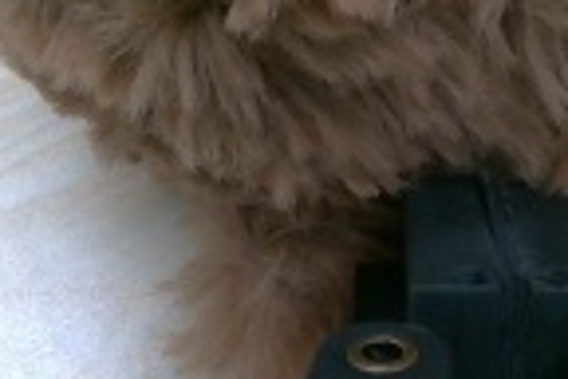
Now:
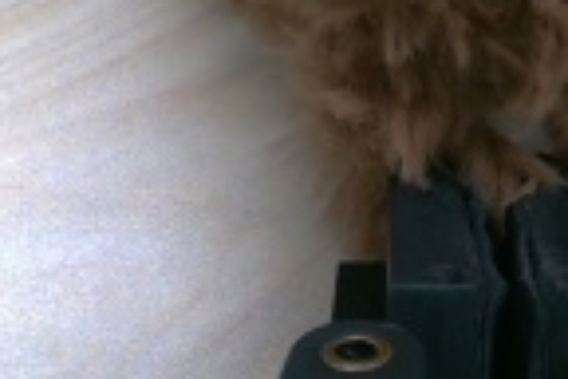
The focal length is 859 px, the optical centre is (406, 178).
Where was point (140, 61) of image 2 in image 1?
[39, 163]
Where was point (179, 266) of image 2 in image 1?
[67, 347]
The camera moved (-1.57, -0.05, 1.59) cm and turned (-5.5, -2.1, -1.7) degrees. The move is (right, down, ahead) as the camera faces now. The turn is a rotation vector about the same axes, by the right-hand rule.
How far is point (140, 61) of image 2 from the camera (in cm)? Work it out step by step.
Same point in image 1: (39, 163)
Lens distortion: small
With the camera's turn undone = (39, 163) rotated by (5.5, 2.1, 1.7) degrees = (75, 71)
Parallax in x = 75 - 140 = -65 px
Pixels from centre = 75 - 406 = -331 px
Depth = (focal length · move right - pixels from centre · move ahead) / parallax = (859 · (-1.57) - (-331) · 1.59) / (-65) = (-1348.63 - (-526.29)) / (-65) = -822.34 / (-65) = 12.7 cm
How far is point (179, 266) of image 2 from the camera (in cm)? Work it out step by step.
Same point in image 1: (67, 347)
Lens distortion: small
With the camera's turn undone = (67, 347) rotated by (5.5, 2.1, 1.7) degrees = (104, 252)
Parallax in x = 104 - 179 = -75 px
Pixels from centre = 104 - 406 = -302 px
Depth = (focal length · move right - pixels from centre · move ahead) / parallax = (859 · (-1.57) - (-302) · 1.59) / (-75) = (-1348.63 - (-480.18)) / (-75) = -868.45 / (-75) = 11.6 cm
